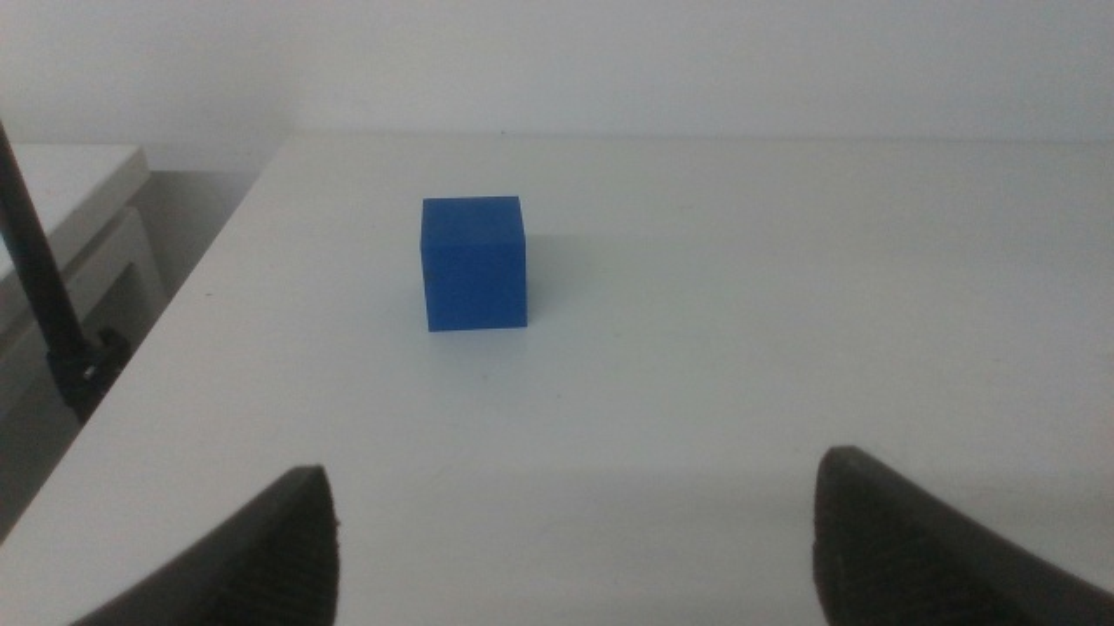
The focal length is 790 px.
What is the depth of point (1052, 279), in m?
0.447
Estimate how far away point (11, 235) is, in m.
0.411
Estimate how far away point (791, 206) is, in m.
0.527
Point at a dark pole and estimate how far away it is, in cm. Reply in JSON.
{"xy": [87, 366], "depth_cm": 44.9}
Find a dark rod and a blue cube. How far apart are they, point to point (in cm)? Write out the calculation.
Dark rod: at (28, 249), depth ≈ 42.0 cm
Blue cube: at (474, 233), depth ≈ 38.0 cm
Gap across the image ≈ 24.1 cm
Depth gap = 42.0 - 38.0 = 4.0 cm
Straight-line distance = sqrt(gap across the image^2 + depth gap^2) = sqrt(24.1^2 + 4.0^2) = 24.4 cm
